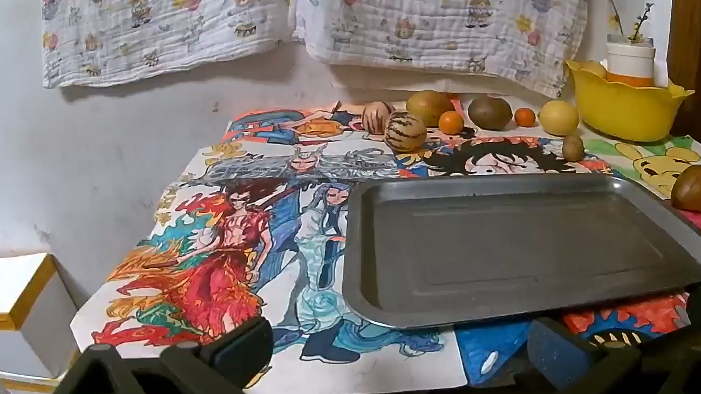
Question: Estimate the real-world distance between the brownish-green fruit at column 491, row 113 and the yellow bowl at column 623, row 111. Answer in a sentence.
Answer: A string stretched from the brownish-green fruit at column 491, row 113 to the yellow bowl at column 623, row 111 would measure 204 mm.

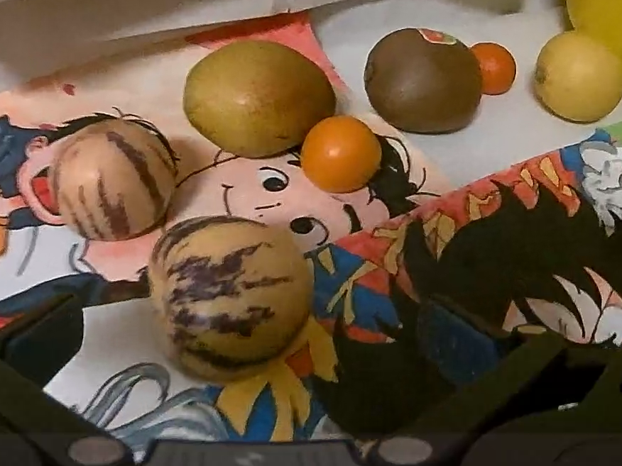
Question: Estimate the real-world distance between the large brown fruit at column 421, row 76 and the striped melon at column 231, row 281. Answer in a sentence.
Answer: A string stretched from the large brown fruit at column 421, row 76 to the striped melon at column 231, row 281 would measure 155 mm.

